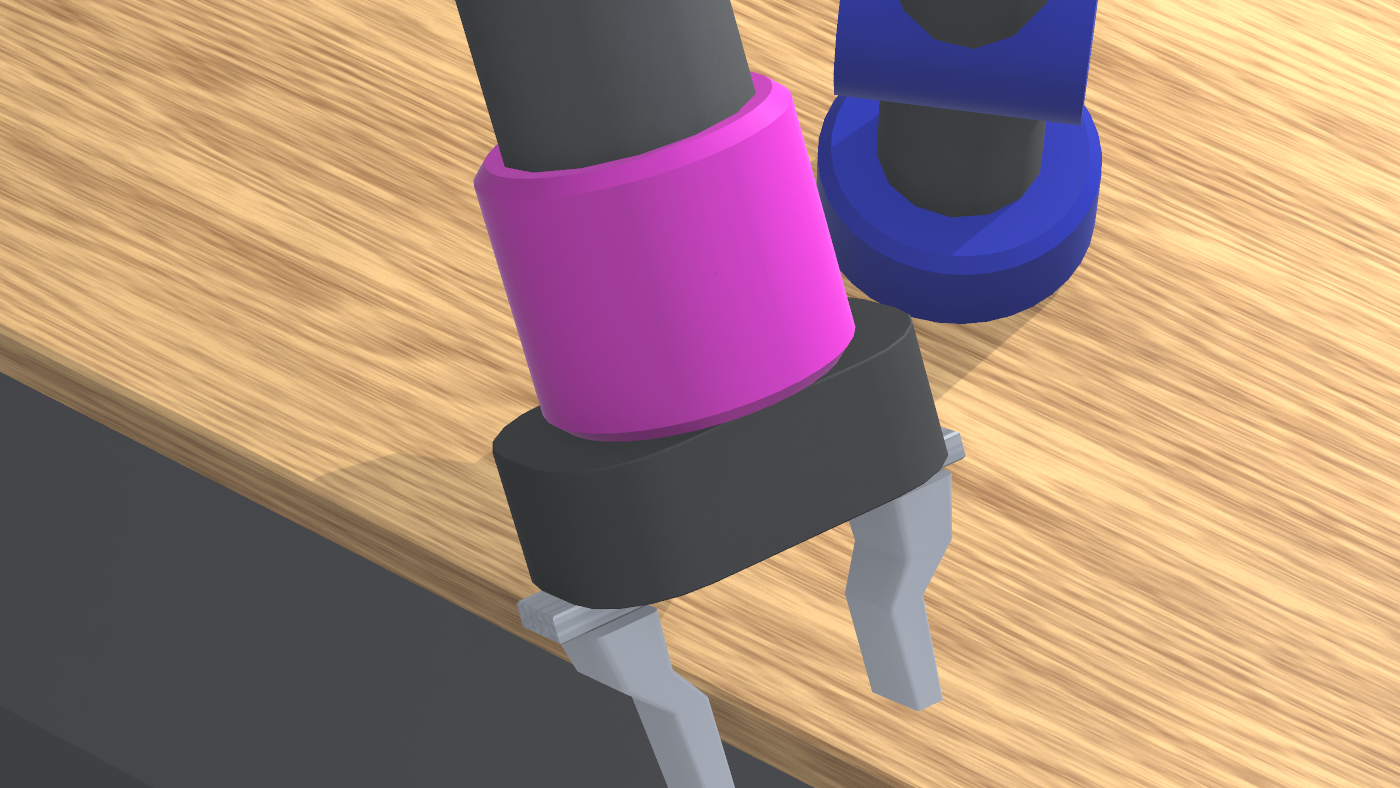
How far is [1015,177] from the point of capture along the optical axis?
4.072 ft

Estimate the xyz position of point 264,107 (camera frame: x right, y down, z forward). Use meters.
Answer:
(-0.137, -0.090, 1.316)

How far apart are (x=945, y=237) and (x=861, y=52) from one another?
0.291 ft

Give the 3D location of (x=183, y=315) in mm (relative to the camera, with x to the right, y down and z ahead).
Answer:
(-157, -24, 1275)

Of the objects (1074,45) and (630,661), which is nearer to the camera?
(630,661)

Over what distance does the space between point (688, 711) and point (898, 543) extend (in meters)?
0.06

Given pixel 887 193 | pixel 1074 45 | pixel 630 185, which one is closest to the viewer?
pixel 630 185

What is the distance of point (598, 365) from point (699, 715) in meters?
0.08

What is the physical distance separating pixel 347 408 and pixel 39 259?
0.365ft

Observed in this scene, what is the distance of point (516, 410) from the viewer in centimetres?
125.6

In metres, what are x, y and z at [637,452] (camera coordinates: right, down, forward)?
(-0.012, 0.011, 0.782)

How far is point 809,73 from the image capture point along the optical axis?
1.32 metres

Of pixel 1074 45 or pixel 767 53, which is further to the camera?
pixel 767 53

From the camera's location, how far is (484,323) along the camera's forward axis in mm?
1273

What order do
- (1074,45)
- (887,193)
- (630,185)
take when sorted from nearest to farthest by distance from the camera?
(630,185)
(1074,45)
(887,193)

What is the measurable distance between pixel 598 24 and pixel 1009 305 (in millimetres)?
513

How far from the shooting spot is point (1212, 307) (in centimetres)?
127.4

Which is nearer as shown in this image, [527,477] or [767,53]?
[527,477]

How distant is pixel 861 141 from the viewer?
4.148ft

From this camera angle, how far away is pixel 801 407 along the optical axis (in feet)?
2.60

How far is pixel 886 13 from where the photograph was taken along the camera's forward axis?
117.1cm

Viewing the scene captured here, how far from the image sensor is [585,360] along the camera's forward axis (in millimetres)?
783

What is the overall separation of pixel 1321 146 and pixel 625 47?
1.895ft
